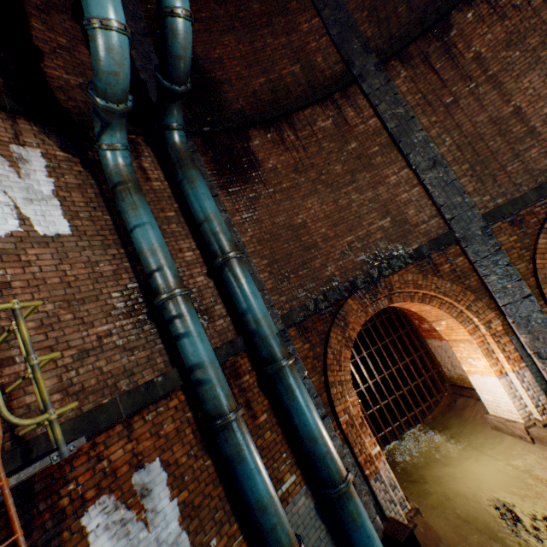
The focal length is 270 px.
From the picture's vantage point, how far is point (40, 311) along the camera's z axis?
3426mm

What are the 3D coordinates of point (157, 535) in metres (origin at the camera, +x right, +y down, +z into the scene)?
(-1.38, 3.13, 3.27)

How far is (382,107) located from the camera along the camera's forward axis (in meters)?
7.08

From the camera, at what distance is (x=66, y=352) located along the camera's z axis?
3428 millimetres

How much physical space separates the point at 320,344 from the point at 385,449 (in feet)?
16.6

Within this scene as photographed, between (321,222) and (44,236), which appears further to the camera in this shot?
(321,222)

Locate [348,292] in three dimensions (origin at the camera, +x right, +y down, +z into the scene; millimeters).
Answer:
(1742, 448, 6371)

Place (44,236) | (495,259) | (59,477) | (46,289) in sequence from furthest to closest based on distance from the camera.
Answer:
(495,259), (44,236), (46,289), (59,477)

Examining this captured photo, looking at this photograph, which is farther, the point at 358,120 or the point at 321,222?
the point at 358,120

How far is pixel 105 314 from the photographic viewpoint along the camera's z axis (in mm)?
3977

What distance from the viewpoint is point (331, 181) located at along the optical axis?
7.12 metres

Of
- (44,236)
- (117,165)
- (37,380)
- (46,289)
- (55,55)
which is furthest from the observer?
(55,55)

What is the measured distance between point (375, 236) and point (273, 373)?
4273mm

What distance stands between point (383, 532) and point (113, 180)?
25.2 ft

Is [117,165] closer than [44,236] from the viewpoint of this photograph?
No

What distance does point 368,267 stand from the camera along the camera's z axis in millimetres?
6711

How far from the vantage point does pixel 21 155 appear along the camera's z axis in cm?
416

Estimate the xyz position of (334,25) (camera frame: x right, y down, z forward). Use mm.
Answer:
(1645, -6684, 7363)

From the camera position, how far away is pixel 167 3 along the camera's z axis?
4.05 metres

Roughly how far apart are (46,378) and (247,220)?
14.7 feet

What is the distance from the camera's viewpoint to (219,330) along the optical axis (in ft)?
16.6

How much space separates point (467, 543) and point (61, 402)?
6893 millimetres

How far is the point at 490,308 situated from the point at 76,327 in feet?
27.0
